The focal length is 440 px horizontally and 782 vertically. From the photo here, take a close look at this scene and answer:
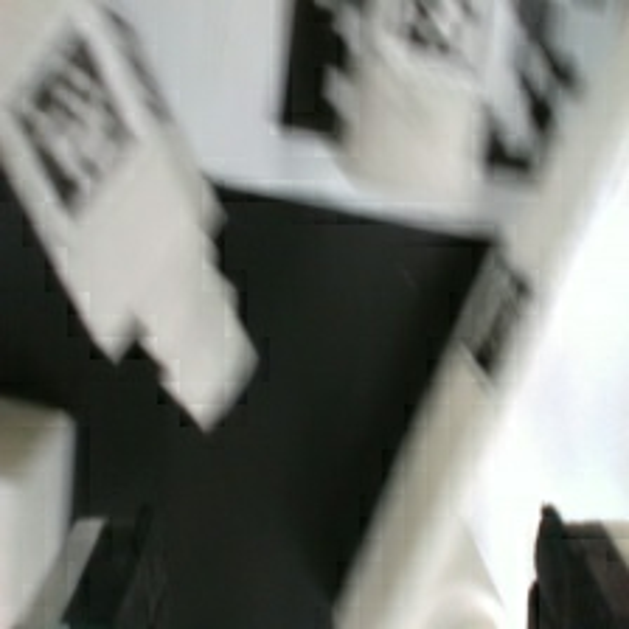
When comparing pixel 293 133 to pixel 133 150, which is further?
pixel 293 133

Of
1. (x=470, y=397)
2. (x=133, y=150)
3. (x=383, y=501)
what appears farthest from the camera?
(x=383, y=501)

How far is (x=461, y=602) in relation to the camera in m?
0.14

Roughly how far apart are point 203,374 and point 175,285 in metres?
0.02

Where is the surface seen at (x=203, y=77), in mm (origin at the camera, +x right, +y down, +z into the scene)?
(-35, -40, 135)

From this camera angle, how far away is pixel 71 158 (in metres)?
0.11

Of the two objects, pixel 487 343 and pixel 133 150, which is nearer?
pixel 133 150

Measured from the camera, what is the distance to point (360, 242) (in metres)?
0.14

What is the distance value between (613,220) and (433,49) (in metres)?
0.09

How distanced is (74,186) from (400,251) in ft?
0.31

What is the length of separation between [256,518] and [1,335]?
0.290ft

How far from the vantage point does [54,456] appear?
138 mm

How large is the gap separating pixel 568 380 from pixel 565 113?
0.171ft

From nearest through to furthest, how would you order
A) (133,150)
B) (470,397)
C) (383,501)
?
(133,150), (470,397), (383,501)

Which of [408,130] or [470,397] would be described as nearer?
[408,130]

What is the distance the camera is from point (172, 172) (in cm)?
11.1

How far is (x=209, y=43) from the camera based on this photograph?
0.439 feet

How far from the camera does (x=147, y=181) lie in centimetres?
11.0

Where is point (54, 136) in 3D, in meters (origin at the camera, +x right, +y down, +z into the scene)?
(-0.063, -0.023, 0.106)

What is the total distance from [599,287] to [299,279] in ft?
0.34

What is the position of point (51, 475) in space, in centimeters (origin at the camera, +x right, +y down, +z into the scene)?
(-8.2, 2.9, 13.7)

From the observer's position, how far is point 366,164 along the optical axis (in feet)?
0.36

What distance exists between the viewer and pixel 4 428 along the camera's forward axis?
13.3cm
